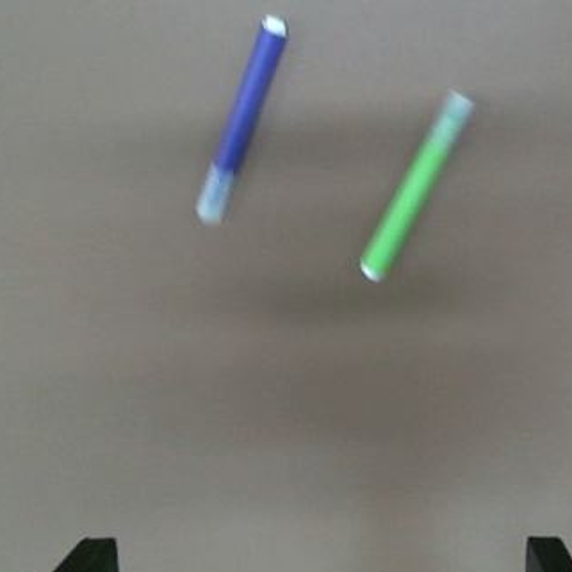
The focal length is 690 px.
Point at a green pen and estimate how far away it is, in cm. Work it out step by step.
Location: (423, 173)
Edges: (367, 277), (463, 96)
Size in the image = √((463 − 367)² + (277 − 96)²) = 205 px
True size ≈ 13.4 cm
Distance = focal length × true size / size in the image = 690 × 13.4 / 205 = 45.1 cm
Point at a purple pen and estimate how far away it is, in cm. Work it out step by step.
Location: (273, 34)
Edges: (205, 222), (279, 17)
Size in the image = √((279 − 205)² + (222 − 17)²) = 218 px
True size ≈ 13.9 cm
Distance = focal length × true size / size in the image = 690 × 13.9 / 218 = 44.0 cm
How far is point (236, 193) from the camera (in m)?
0.454
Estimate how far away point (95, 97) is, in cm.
42.7
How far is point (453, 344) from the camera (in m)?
0.504
